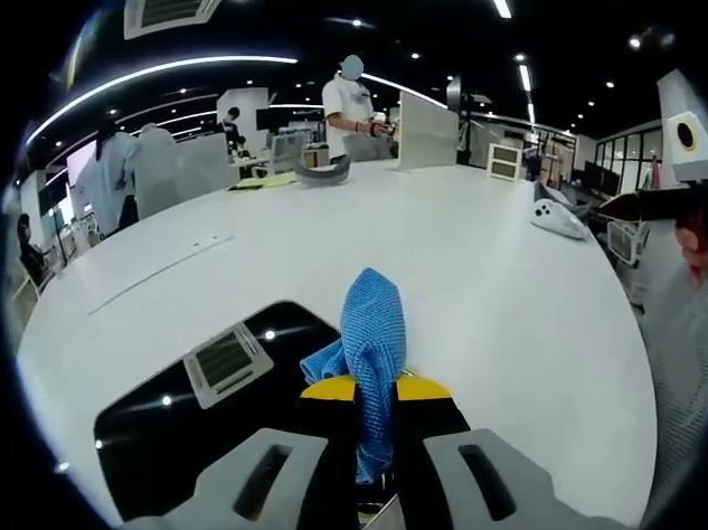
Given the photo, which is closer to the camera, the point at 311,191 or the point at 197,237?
the point at 197,237

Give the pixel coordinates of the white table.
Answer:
(500, 289)

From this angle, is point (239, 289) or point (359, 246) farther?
point (359, 246)

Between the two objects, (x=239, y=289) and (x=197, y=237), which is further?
(x=197, y=237)

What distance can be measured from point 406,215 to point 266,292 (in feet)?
0.934

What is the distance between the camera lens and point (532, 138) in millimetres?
4170

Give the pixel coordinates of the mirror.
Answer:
(187, 423)

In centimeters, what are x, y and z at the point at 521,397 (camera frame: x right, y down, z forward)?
(10.7, 8.6, 10.6)

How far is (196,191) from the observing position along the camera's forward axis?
801mm

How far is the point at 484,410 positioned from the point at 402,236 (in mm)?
252

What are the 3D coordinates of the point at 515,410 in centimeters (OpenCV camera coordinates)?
(9.8, 9.0, 9.9)

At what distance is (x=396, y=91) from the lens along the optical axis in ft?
15.810

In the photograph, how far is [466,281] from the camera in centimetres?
22.5

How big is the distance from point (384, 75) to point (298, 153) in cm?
404.2

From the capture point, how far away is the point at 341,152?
1.412 metres

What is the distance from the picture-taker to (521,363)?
5.07 inches

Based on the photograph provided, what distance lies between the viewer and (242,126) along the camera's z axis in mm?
4621

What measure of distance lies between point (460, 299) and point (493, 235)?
0.199 metres

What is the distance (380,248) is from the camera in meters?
0.292
